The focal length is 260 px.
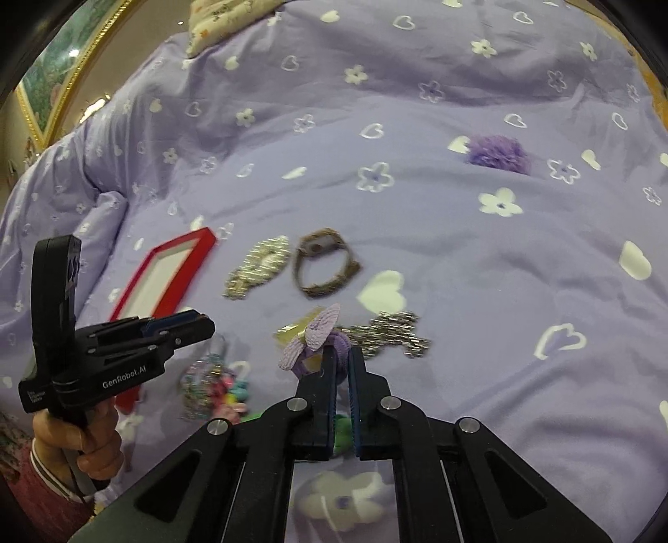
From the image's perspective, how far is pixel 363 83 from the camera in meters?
0.382

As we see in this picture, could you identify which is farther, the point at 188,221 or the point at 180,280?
the point at 188,221

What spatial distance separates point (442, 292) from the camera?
0.175 meters

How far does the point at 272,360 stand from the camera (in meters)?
0.190

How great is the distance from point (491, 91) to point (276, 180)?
0.394 metres

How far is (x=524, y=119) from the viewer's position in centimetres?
27.7

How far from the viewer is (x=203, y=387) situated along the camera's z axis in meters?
0.182

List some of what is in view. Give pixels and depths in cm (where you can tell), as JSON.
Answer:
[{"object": "purple pom", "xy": [497, 152], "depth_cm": 21.6}, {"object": "purple bow hair tie", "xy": [317, 338]}, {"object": "silver chain", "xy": [388, 334]}]

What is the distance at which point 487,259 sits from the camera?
17.4 cm

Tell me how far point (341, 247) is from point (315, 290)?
2.02 inches

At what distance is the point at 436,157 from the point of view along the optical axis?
0.959 feet

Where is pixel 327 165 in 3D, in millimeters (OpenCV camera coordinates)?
(-9, -154, 352)

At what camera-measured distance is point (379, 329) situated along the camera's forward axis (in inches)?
6.93

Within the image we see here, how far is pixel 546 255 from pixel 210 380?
0.951 ft

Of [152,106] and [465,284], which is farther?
[152,106]

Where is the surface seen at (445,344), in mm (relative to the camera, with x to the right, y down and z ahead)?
(71, 46, 150)

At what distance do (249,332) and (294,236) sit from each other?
0.381ft

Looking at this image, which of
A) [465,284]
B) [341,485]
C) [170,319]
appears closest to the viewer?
[341,485]
